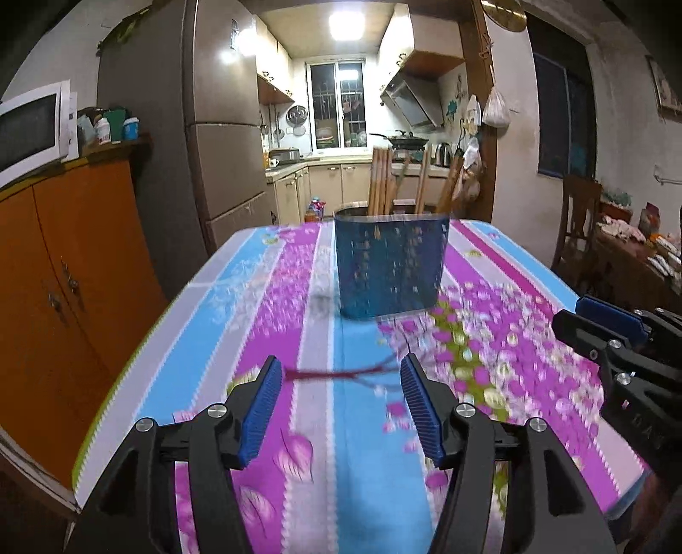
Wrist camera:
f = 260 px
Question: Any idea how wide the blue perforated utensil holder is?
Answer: Something like 13.7 centimeters.

